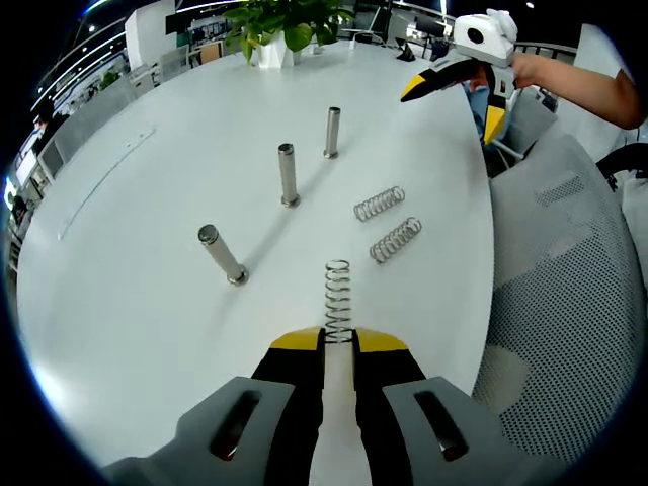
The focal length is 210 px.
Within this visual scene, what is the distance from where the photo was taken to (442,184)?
22.5cm

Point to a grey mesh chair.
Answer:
[567, 305]

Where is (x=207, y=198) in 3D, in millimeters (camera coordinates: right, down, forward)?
(-125, -37, 185)

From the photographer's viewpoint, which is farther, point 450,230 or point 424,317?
point 450,230

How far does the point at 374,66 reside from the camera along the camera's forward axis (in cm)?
55.9

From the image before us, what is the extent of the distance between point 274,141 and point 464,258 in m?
0.25

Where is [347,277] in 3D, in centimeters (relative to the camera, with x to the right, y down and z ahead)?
(1.1, 3.0, 15.5)

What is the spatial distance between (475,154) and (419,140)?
113 millimetres

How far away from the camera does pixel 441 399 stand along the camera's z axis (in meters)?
0.04

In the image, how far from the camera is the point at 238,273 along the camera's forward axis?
0.14m

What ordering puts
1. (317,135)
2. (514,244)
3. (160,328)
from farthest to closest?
1. (317,135)
2. (514,244)
3. (160,328)

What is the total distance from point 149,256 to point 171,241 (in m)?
0.03

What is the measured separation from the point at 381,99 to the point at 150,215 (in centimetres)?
42.5

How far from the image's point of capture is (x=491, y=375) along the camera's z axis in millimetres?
121

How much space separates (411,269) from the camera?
163 mm

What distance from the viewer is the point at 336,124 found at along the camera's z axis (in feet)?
0.63

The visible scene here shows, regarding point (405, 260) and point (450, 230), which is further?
point (450, 230)

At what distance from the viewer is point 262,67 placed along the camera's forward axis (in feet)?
1.55
